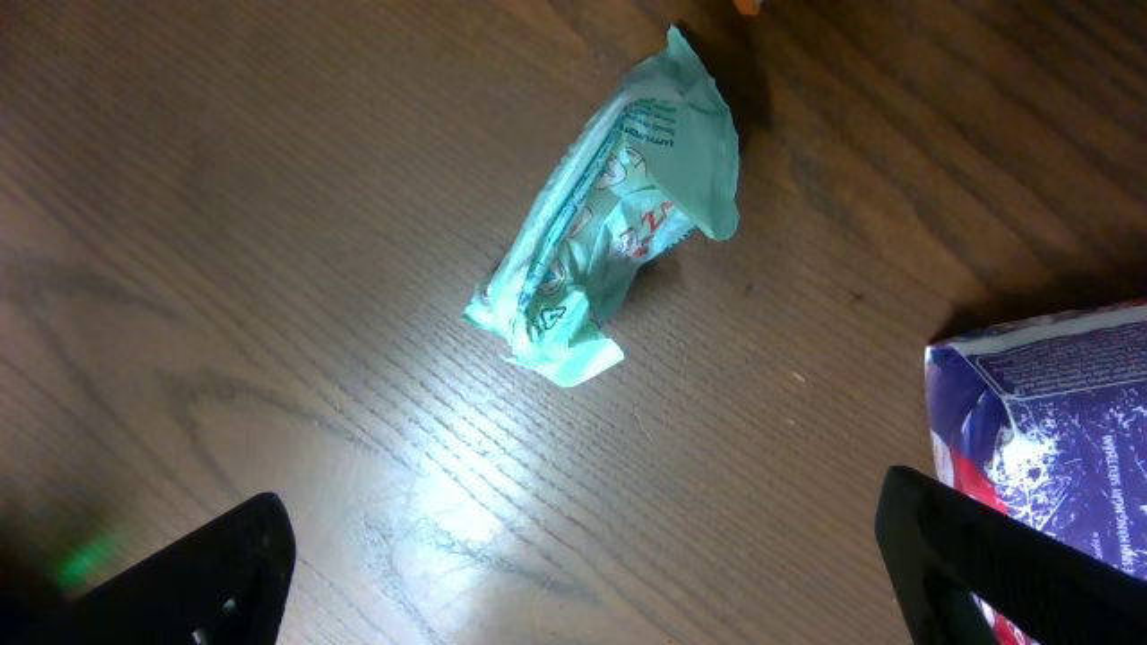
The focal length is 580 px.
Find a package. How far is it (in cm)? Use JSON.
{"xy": [1036, 382], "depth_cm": 16.1}
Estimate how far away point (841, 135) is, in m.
0.196
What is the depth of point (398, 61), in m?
0.217
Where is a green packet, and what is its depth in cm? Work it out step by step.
Position in the image: (570, 260)
Edges: (510, 359), (723, 102)
Apparent size = √((723 − 510)² + (359 − 102)²) = 334 px
Real size ≈ 10.1 cm
Distance from the camera = focal length × real size ÷ apparent size = 580 × 10.1 ÷ 334 = 17.5 cm
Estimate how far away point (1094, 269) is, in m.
0.191
